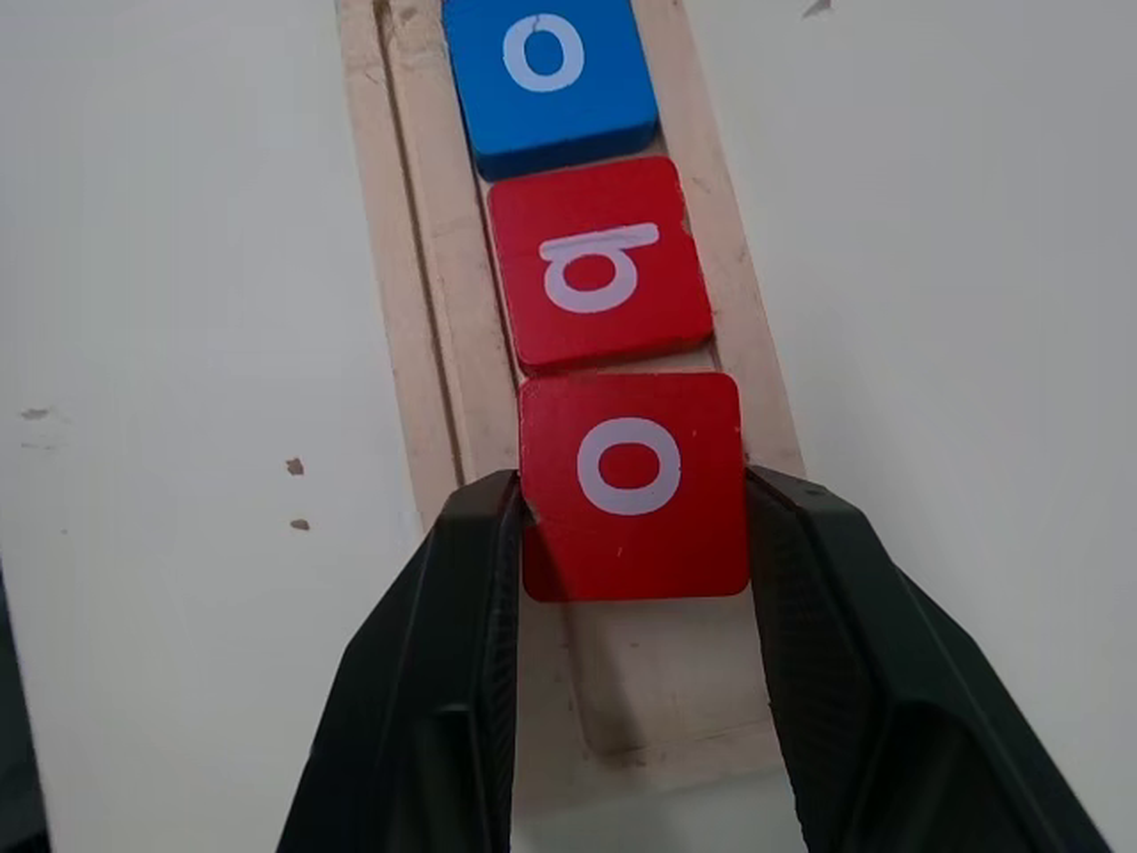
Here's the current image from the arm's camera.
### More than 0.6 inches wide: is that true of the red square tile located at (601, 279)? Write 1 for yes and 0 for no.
1

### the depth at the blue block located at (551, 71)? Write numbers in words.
Five inches.

